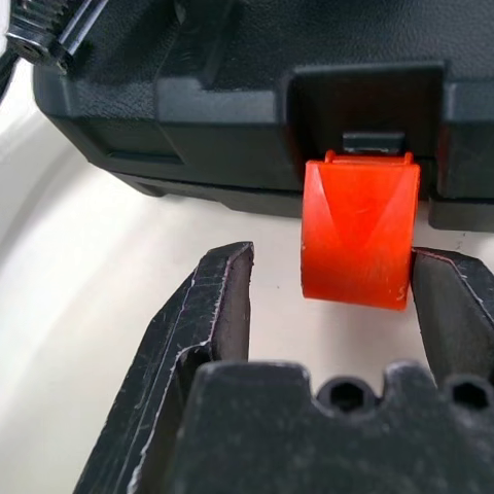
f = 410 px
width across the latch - 2.8 centimetres
